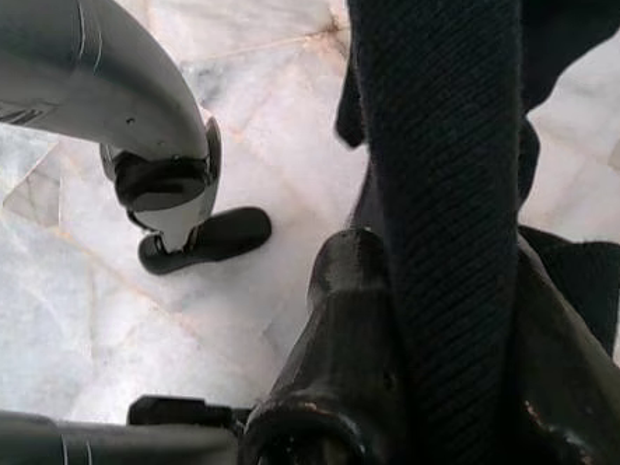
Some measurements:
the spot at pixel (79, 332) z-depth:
81 cm
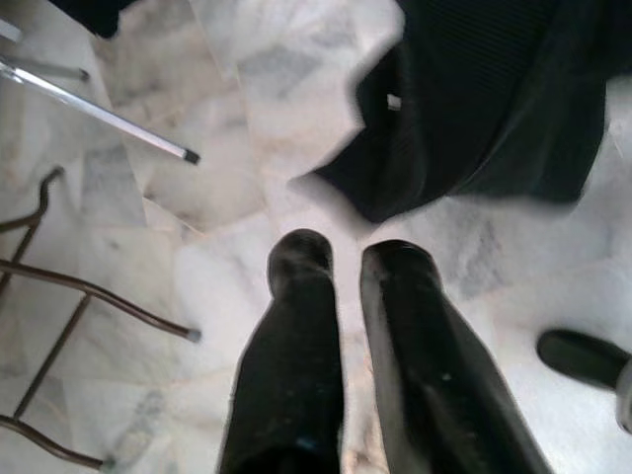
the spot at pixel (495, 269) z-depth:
65 cm
